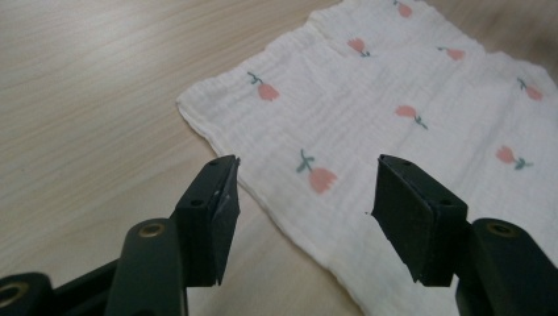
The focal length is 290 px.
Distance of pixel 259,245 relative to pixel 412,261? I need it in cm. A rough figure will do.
around 9 cm
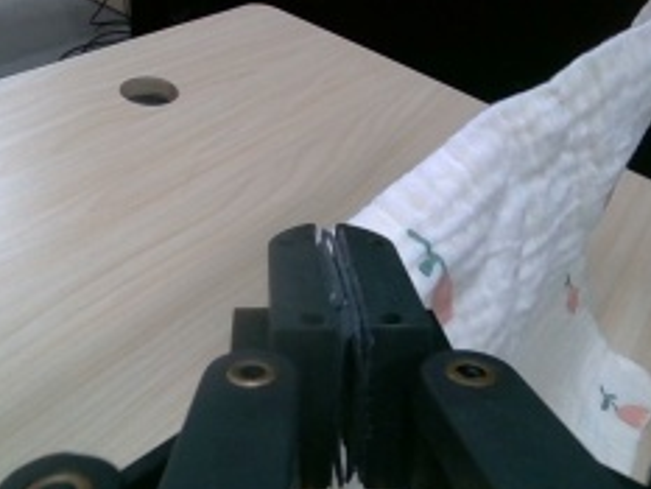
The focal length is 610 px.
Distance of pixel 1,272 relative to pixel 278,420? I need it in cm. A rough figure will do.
around 32 cm
